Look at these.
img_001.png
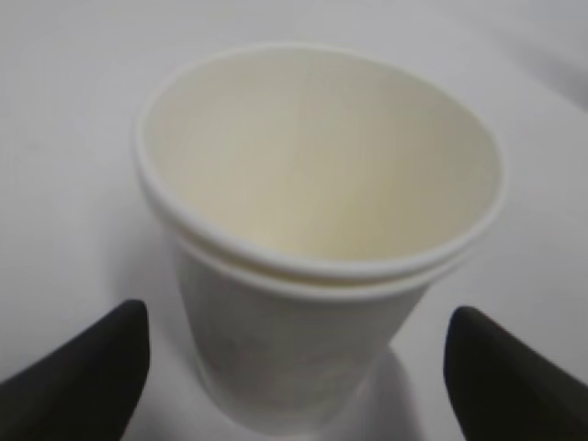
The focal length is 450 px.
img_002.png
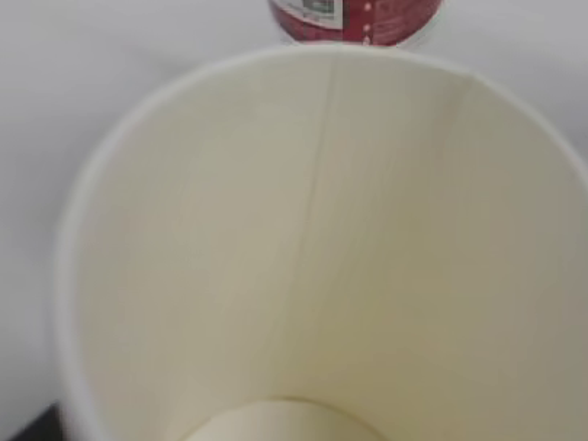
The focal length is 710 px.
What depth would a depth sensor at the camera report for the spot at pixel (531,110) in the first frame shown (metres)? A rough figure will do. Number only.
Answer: 0.30
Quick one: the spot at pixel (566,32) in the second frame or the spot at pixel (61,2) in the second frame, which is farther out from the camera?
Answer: spot at pixel (566,32) in the second frame
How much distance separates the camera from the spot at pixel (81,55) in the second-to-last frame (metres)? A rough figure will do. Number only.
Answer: 0.27
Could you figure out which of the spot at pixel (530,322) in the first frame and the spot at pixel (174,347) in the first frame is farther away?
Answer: spot at pixel (530,322) in the first frame
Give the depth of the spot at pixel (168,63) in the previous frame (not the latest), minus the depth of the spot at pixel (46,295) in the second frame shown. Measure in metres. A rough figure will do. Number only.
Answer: 0.04
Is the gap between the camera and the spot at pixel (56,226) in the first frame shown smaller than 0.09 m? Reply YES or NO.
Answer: NO
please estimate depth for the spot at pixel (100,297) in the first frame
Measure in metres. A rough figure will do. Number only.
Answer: 0.16
